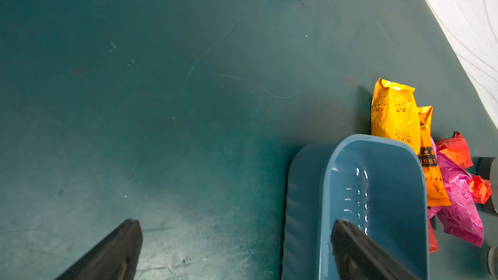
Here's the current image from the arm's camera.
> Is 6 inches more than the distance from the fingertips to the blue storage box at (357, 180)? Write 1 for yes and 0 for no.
0
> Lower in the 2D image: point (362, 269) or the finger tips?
In the 2D image, point (362, 269) appears lower than the finger tips.
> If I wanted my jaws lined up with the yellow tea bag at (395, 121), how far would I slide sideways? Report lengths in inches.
About 8 inches to the right.
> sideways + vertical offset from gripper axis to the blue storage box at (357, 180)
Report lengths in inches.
It's 6 inches to the right and 4 inches down.
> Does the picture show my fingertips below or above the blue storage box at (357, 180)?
The fingertips appear below the blue storage box at (357, 180) in the picture.
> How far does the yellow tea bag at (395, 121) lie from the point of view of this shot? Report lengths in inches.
The depth is 11 inches.
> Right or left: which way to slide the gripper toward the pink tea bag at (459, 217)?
Right, I think.
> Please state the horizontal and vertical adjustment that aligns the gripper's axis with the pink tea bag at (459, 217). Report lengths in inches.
Aligning the claw with the pink tea bag at (459, 217) in the gripper's frame takes 13 inches to the right and 7 inches down.
